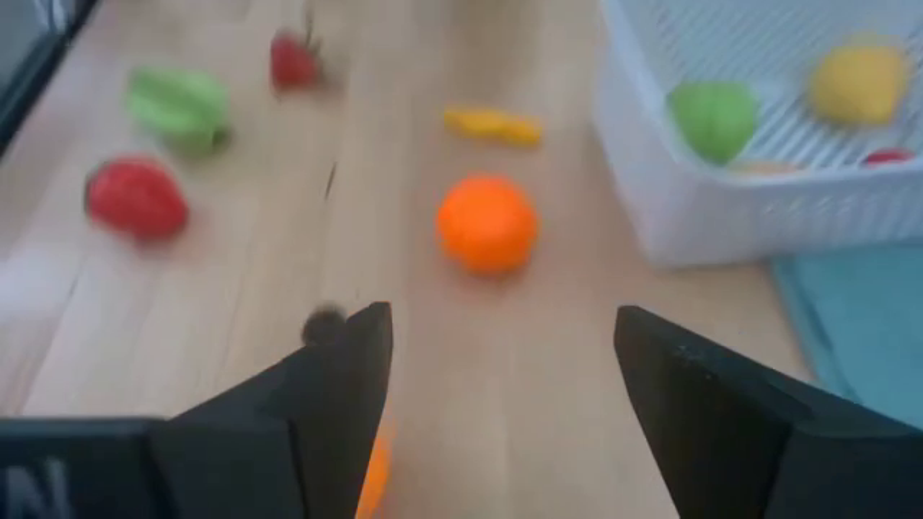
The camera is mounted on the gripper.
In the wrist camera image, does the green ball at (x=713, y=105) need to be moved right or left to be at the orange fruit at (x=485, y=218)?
left
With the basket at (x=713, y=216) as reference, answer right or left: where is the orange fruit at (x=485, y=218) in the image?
left
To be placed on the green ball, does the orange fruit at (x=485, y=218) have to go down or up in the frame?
up
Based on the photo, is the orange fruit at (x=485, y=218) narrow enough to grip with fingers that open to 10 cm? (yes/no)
yes
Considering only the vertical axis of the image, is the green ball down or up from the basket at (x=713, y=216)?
up
